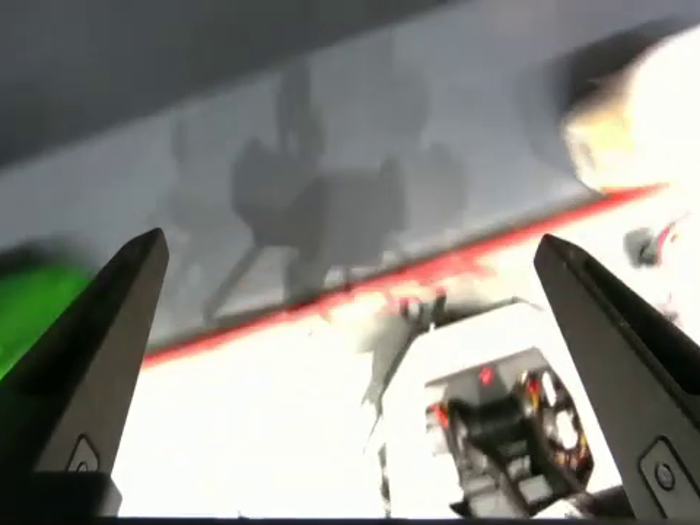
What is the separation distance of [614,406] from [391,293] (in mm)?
202

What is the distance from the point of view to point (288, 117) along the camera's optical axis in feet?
0.95

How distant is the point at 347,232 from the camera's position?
0.29 metres

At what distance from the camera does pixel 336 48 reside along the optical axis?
0.959 feet

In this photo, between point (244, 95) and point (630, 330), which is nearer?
point (630, 330)

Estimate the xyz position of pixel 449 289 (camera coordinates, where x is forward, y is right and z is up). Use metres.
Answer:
(0.306, 0.062, -0.017)

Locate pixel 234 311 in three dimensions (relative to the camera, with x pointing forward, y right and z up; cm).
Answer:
(28.5, -7.0, -3.0)

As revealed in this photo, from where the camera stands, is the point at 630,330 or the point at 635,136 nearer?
the point at 630,330

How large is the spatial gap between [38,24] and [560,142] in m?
0.33

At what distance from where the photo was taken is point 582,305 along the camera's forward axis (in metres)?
0.11

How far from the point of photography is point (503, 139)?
29.6 centimetres

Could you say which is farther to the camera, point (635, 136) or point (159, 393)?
point (159, 393)

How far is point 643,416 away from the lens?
3.50 inches

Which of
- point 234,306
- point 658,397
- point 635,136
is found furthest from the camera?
point 234,306

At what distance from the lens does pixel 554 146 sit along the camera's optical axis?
29.7 centimetres

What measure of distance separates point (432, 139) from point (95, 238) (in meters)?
0.21

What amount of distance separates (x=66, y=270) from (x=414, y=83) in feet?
0.79

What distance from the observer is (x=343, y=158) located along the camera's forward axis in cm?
29.1

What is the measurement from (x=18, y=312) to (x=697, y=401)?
0.26m

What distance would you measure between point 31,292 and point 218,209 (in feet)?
0.36

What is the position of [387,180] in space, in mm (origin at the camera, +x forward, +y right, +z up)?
(292, 22, 50)

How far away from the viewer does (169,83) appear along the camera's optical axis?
0.944 ft

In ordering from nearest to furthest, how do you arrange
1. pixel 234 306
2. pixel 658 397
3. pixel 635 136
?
1. pixel 658 397
2. pixel 635 136
3. pixel 234 306
